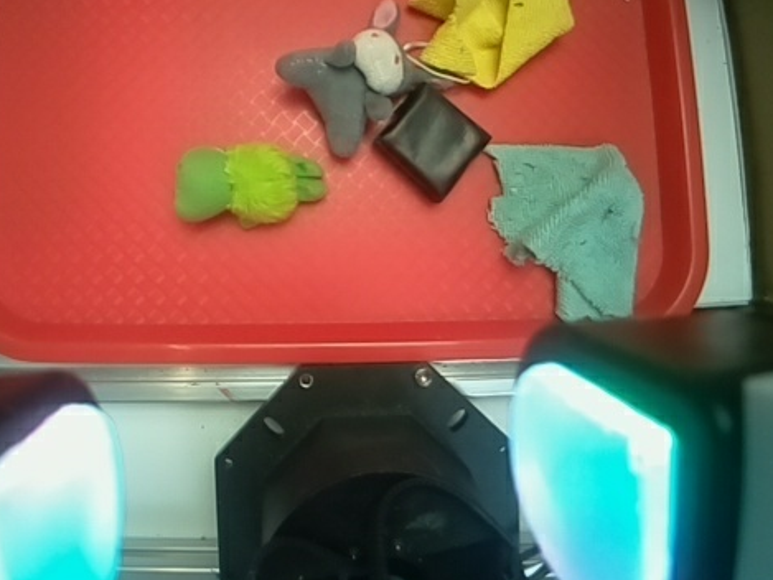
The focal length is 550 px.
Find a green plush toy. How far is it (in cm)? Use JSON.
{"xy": [244, 185], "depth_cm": 27.4}
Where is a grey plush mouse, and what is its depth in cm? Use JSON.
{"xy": [350, 81], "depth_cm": 27.5}
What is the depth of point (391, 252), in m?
0.299
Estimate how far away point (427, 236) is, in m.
0.300
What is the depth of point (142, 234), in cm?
30.0
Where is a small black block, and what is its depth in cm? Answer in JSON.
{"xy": [432, 140], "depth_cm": 28.0}
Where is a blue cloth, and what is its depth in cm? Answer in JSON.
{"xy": [571, 219], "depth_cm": 28.1}
